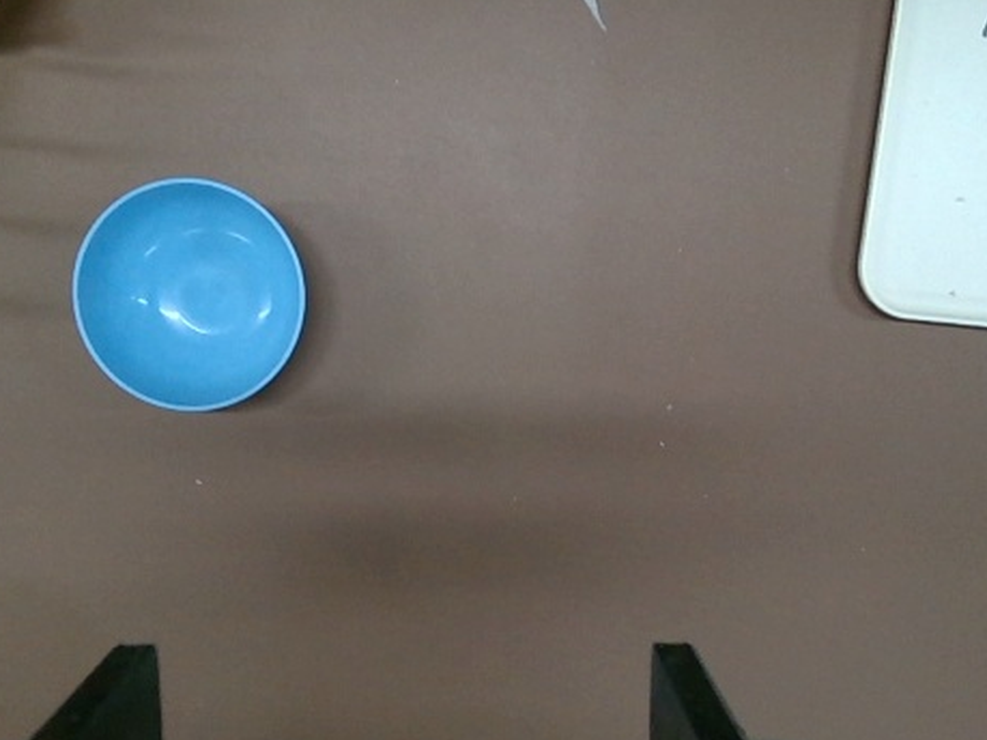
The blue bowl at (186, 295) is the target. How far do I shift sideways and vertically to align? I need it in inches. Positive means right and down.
(-6.3, -2.5)
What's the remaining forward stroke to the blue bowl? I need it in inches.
14.2
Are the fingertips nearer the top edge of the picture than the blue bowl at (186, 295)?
no
